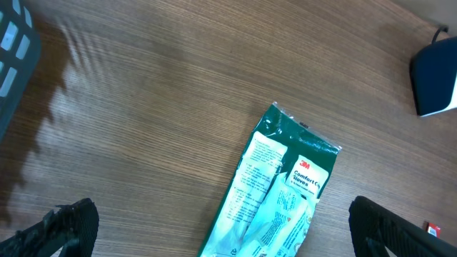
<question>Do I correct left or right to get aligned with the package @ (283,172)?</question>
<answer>right</answer>
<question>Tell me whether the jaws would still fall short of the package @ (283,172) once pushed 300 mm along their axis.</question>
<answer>No</answer>
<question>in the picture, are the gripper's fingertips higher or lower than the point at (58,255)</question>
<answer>Higher</answer>
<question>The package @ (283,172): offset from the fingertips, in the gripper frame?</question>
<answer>73 mm right; 116 mm down; 183 mm forward</answer>
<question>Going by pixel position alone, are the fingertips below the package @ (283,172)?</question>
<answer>Yes</answer>
